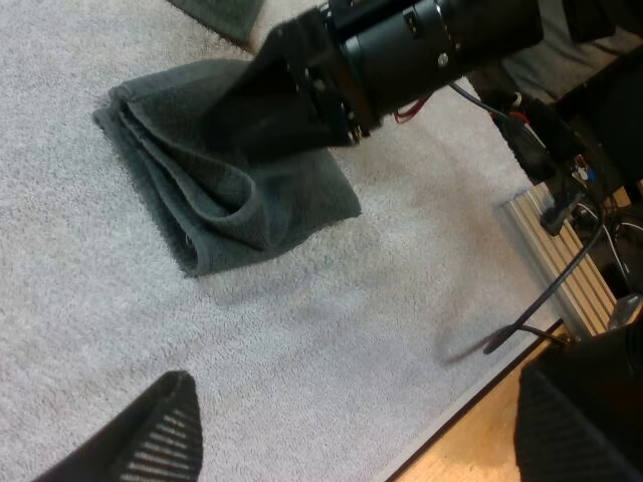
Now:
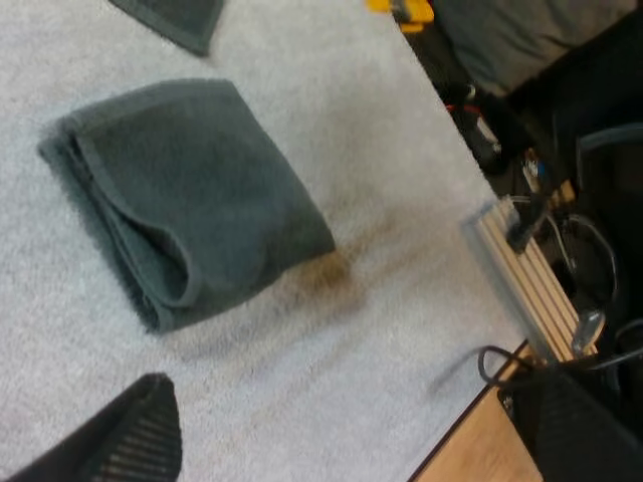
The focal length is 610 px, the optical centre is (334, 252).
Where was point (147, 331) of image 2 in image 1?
[185, 276]
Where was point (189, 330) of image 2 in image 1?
[223, 279]
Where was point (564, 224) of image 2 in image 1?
[616, 228]
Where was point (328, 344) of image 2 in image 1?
[354, 304]
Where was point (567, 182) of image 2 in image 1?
[621, 189]
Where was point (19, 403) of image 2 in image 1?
[70, 325]
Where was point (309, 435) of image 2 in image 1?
[335, 383]
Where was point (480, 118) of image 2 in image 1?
[527, 124]
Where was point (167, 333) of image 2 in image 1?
[203, 279]
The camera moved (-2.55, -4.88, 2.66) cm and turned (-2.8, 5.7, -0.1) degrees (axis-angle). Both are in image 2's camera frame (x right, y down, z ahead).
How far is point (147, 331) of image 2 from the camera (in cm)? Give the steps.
Same point in image 1: (185, 276)
Lens distortion: small
Corrected for the turn = (185, 276) rotated by (2.8, -5.7, 0.1) degrees = (119, 246)
Shift in y = 246 − 331 = -85 px
Pixels from centre = 246 − 252 = -6 px
Depth = (focal length × move down − pixels from centre × move ahead) / shift = (610 × (-4.88) − (-6) × 2.66) / (-85) = (-2976.8 − (-15.96)) / (-85) = -2960.84 / (-85) = 34.8 cm
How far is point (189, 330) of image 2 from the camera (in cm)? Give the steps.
Same point in image 1: (223, 279)
Lens distortion: small
Corrected for the turn = (223, 279) rotated by (2.8, -5.7, 0.1) degrees = (159, 249)
Shift in y = 249 − 330 = -81 px
Pixels from centre = 249 − 252 = -3 px
Depth = (focal length × move down − pixels from centre × move ahead) / shift = (610 × (-4.88) − (-3) × 2.66) / (-81) = (-2976.8 − (-7.98)) / (-81) = -2968.82 / (-81) = 36.7 cm
